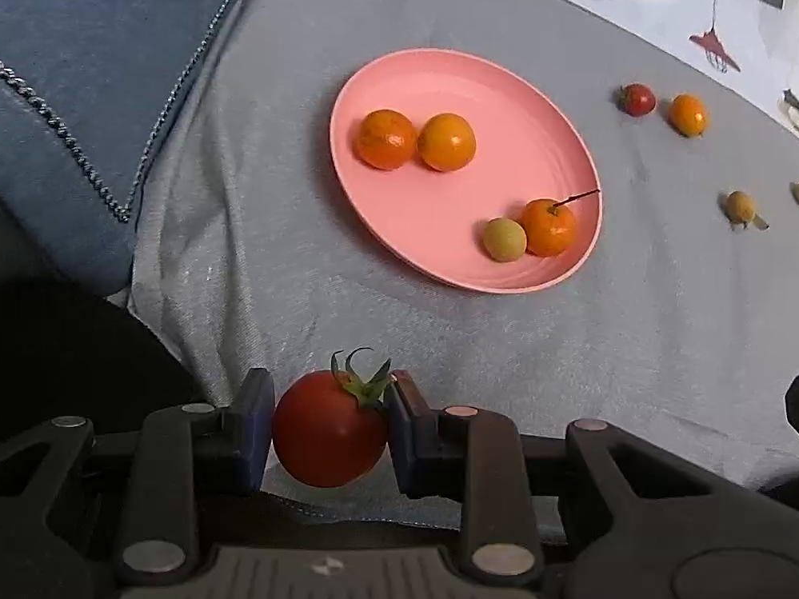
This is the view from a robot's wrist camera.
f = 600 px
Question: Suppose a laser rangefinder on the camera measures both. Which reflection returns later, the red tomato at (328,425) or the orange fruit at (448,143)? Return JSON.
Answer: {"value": "the orange fruit"}

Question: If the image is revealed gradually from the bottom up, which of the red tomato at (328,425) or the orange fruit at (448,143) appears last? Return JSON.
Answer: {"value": "the orange fruit"}

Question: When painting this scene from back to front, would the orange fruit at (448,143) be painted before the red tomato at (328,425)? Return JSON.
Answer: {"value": "yes"}

